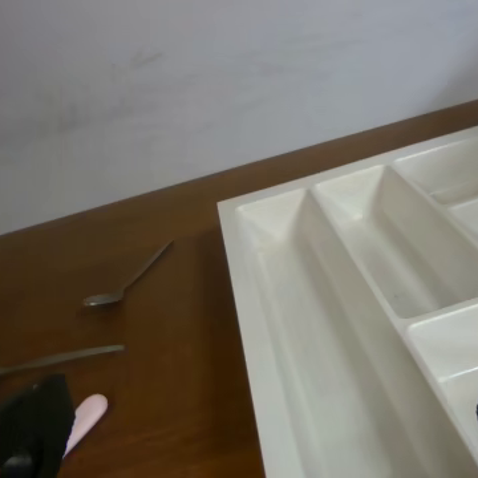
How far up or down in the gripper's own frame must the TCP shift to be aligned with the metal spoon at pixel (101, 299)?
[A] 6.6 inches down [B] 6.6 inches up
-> A
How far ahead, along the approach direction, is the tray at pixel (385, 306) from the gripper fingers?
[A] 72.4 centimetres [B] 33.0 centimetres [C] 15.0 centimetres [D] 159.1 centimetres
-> C
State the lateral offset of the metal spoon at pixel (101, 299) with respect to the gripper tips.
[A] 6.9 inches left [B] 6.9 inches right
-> A
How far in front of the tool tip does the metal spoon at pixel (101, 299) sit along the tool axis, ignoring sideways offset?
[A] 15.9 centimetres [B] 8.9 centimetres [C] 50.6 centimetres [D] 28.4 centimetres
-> D
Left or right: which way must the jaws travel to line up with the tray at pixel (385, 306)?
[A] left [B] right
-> B
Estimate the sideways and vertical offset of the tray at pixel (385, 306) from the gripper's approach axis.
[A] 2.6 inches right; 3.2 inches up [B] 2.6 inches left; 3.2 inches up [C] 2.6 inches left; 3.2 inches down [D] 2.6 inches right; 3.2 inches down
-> D
